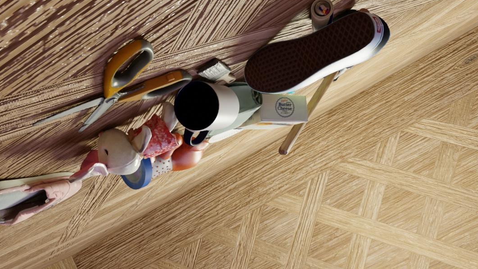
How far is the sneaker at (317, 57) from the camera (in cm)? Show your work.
Opposite edges: (245, 81), (388, 27)
True span parallel to the image plane ≈ 24.3 cm
Span in pixels = √((388 - 245)² + (81 - 27)²) = 153 px
Focal length ≈ 410 px
Depth = focal length · true span / span in pixels = 410 · 24.3 / 153 = 65.1 cm
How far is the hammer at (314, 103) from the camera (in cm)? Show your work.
Opposite edges: (338, 71), (278, 153)
True span parallel to the image plane ≈ 23.5 cm
Span in pixels = √((338 - 278)² + (153 - 71)²) = 102 px
Depth = focal length · true span / span in pixels = 410 · 23.5 / 102 = 94.5 cm
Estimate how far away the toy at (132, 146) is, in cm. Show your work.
Opposite edges: (69, 178), (174, 126)
True span parallel to the image plane ≈ 19.0 cm
Span in pixels = √((174 - 69)² + (178 - 126)²) = 117 px
Depth = focal length · true span / span in pixels = 410 · 19.0 / 117 = 66.6 cm
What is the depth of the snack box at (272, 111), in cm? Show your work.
Opposite edges: (246, 120), (308, 119)
True span parallel to the image plane ≈ 13.7 cm
Span in pixels = √((308 - 246)² + (120 - 119)²) = 62 px
Depth = focal length · true span / span in pixels = 410 · 13.7 / 62 = 90.6 cm
